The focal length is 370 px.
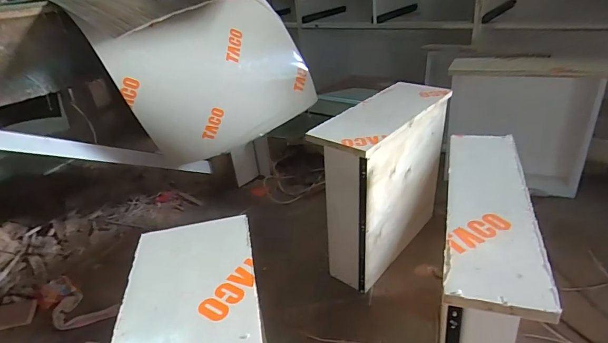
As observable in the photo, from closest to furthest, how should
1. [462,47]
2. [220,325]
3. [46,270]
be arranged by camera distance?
1. [220,325]
2. [46,270]
3. [462,47]

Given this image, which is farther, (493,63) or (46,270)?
(493,63)

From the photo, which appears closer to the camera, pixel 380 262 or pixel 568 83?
pixel 380 262

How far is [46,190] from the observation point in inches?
80.56

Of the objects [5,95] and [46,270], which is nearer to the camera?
[5,95]

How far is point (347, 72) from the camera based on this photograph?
2.586m

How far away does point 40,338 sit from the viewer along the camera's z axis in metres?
1.043

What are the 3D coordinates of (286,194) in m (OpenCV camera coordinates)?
(-0.074, 0.099, 1.601)

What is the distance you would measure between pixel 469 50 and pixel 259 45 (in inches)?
39.32

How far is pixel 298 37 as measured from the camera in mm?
2437

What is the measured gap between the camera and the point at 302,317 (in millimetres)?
999

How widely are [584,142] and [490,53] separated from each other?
1.919 feet

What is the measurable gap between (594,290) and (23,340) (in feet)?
5.248

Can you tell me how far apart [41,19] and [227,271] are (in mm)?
978

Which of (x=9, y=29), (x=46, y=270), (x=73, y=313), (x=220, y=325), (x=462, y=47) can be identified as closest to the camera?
(x=220, y=325)

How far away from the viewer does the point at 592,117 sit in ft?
4.038

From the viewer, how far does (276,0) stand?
7.536 feet

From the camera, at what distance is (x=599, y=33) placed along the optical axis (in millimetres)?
1383

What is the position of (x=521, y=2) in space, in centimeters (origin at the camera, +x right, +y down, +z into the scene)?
(115.8, -89.7, 196.4)

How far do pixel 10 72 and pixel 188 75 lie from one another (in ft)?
1.531

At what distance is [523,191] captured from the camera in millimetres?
622

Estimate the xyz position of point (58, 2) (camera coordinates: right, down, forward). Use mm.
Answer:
(-684, -470, 1029)

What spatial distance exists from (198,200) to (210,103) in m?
0.561
